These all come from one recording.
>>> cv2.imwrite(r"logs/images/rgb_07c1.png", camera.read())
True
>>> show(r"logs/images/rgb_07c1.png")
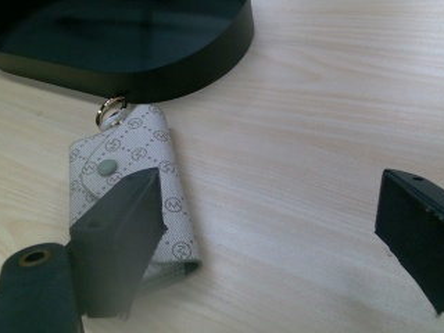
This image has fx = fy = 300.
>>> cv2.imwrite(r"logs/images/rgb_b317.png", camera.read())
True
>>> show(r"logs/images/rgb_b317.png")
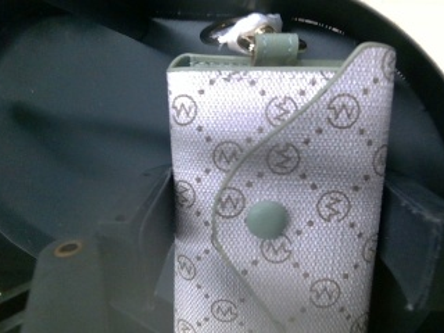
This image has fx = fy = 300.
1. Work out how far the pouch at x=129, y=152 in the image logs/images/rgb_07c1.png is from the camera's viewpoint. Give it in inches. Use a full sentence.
Judging by eye, the pouch at x=129, y=152 in the image logs/images/rgb_07c1.png is 6.7 in from the camera.
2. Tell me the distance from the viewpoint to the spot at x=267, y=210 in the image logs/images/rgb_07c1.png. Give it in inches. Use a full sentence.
The spot at x=267, y=210 in the image logs/images/rgb_07c1.png appears at a camera distance of 6.3 in.
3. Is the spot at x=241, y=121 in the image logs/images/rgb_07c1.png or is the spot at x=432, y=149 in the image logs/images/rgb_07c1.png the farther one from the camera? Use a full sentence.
Given the spot at x=241, y=121 in the image logs/images/rgb_07c1.png and the spot at x=432, y=149 in the image logs/images/rgb_07c1.png, the farther one from the lens is the spot at x=241, y=121 in the image logs/images/rgb_07c1.png.
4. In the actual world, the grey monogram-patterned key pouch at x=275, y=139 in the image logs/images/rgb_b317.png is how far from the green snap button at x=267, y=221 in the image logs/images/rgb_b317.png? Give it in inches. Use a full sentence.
The distance of the grey monogram-patterned key pouch at x=275, y=139 in the image logs/images/rgb_b317.png from the green snap button at x=267, y=221 in the image logs/images/rgb_b317.png is about 0.8 in.
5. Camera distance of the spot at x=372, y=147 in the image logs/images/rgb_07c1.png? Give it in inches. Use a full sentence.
Judging by eye, the spot at x=372, y=147 in the image logs/images/rgb_07c1.png is 6.5 in from the camera.
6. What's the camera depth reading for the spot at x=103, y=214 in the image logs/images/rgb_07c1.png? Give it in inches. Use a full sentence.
Relative to the camera, the spot at x=103, y=214 in the image logs/images/rgb_07c1.png sits at a depth of 2.9 in.
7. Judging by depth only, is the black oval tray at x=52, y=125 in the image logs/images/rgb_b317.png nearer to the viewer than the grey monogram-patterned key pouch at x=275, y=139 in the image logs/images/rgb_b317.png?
No
